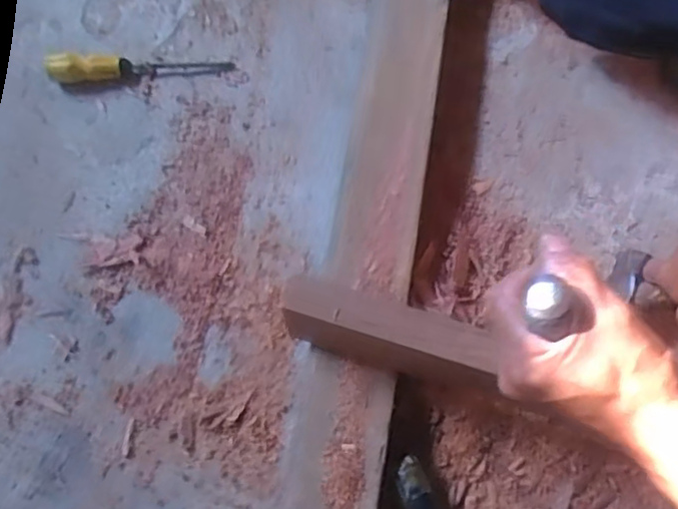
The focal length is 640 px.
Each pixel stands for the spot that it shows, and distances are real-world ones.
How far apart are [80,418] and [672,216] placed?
2.047 ft

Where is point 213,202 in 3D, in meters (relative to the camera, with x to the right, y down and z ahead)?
(-0.133, -0.055, 0.679)

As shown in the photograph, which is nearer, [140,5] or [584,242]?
[584,242]

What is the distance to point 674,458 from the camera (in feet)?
1.073

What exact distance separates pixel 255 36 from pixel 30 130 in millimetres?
277

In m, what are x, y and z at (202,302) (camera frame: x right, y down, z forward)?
(-0.136, 0.047, 0.637)

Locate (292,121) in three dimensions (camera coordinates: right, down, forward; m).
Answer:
(-0.051, -0.148, 0.712)

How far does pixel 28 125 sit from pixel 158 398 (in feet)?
1.149

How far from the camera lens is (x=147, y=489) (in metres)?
0.577

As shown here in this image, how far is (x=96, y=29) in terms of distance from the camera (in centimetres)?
76.6

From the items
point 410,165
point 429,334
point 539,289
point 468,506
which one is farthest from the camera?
point 410,165

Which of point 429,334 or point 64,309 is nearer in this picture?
point 429,334

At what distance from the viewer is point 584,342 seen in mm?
335

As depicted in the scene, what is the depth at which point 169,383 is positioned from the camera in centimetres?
61.2

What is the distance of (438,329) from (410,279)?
0.447 ft

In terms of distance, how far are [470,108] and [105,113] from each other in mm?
408

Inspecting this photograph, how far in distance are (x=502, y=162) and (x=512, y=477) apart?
0.321 m

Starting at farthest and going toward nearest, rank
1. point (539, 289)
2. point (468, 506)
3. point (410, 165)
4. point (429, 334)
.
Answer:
1. point (410, 165)
2. point (468, 506)
3. point (429, 334)
4. point (539, 289)

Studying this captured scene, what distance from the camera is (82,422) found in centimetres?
59.8

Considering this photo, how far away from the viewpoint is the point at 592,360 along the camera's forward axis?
1.094ft

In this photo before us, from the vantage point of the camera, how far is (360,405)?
558 millimetres

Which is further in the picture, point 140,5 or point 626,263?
point 140,5

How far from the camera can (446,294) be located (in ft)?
2.018
